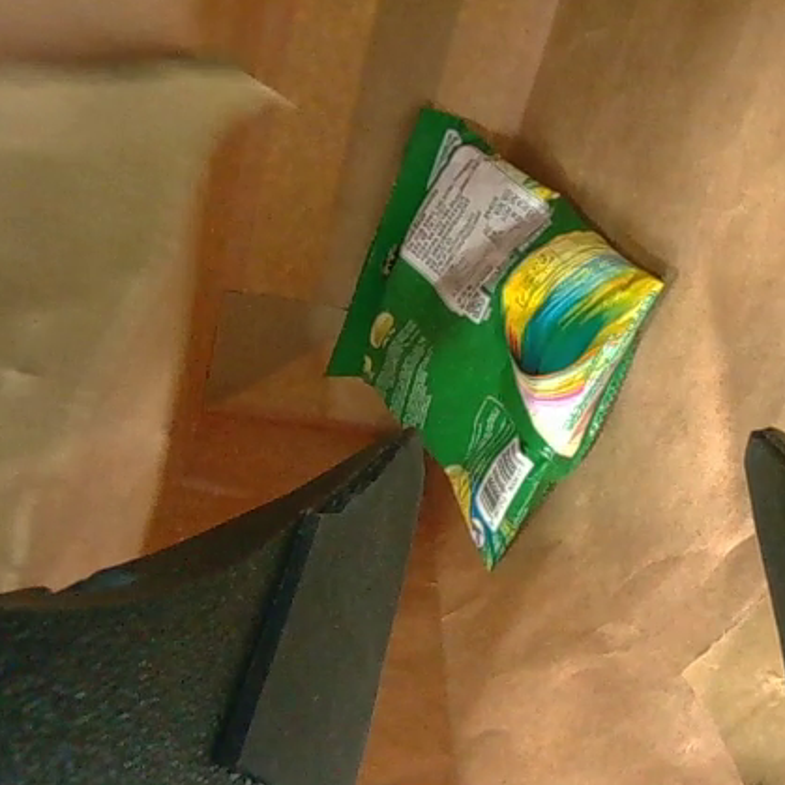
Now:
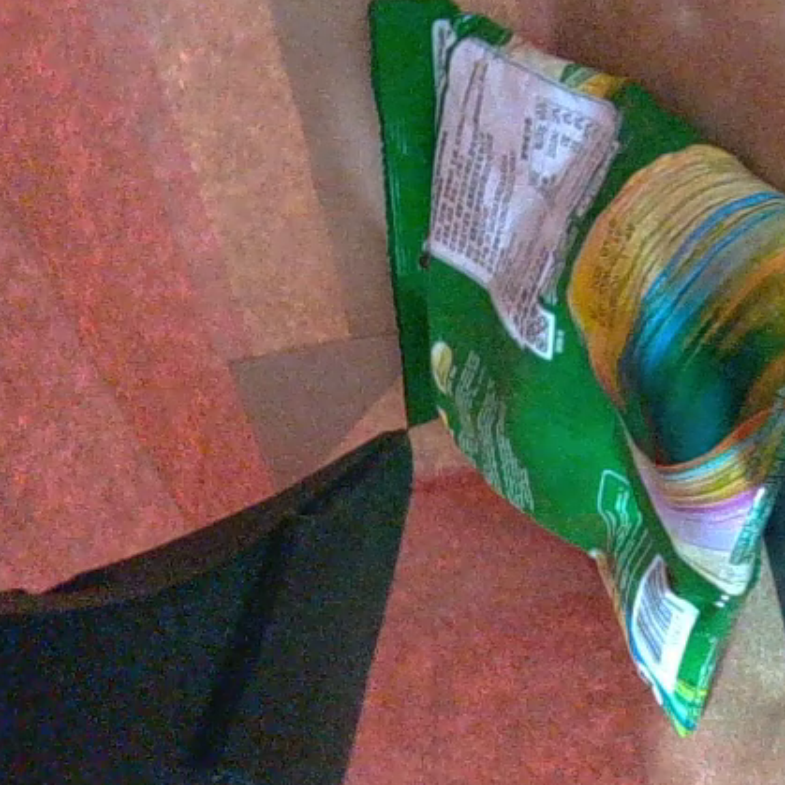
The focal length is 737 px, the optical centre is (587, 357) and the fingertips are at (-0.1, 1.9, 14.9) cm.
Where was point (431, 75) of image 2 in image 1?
[435, 157]
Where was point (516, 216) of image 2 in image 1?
[467, 248]
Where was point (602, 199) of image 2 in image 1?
[536, 244]
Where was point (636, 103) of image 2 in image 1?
[561, 206]
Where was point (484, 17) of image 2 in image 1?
[480, 137]
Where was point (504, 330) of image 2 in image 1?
[445, 307]
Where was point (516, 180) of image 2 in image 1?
[475, 228]
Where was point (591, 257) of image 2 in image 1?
[524, 270]
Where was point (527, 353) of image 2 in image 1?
[462, 318]
